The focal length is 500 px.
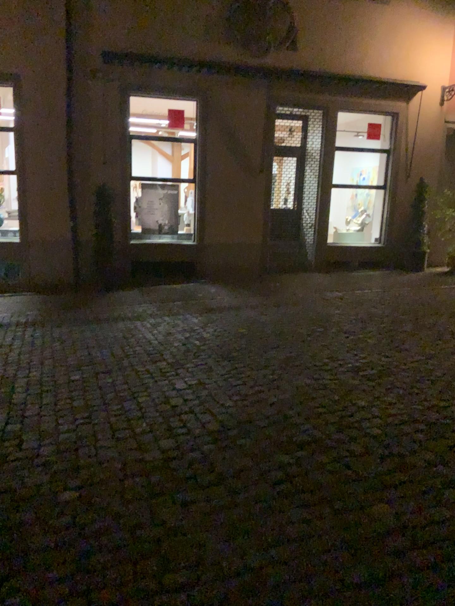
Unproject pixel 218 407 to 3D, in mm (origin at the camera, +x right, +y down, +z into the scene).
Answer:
(-69, 895, 4055)

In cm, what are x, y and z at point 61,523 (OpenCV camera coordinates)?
(-84, 115, 255)

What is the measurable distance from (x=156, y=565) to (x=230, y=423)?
156cm

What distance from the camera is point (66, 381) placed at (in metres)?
4.72

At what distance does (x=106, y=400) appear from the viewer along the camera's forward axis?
4.25m

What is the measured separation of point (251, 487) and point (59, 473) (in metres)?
1.17

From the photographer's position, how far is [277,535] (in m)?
2.41

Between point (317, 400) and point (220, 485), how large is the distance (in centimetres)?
154

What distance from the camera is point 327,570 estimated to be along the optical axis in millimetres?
2166

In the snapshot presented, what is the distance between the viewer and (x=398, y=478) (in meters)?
2.89

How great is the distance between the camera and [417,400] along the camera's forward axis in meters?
4.09

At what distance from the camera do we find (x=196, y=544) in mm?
2350

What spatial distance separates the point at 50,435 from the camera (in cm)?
357

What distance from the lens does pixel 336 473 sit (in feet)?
9.70

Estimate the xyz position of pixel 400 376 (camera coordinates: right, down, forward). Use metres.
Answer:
(1.62, 0.75, 4.69)
